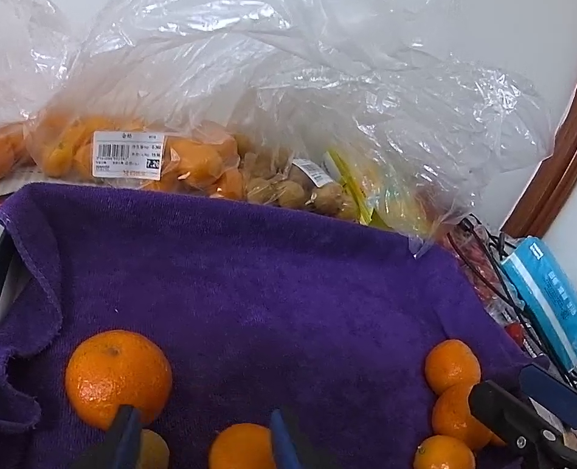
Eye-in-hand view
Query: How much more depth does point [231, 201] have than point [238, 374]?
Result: 6.7 cm.
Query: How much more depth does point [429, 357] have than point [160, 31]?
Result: 9.3 cm.
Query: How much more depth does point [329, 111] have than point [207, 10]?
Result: 14.2 cm.
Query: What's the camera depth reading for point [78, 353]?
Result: 11.8 cm.
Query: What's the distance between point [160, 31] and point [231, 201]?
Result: 12.5 cm.
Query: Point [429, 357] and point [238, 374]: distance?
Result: 13.2 cm.
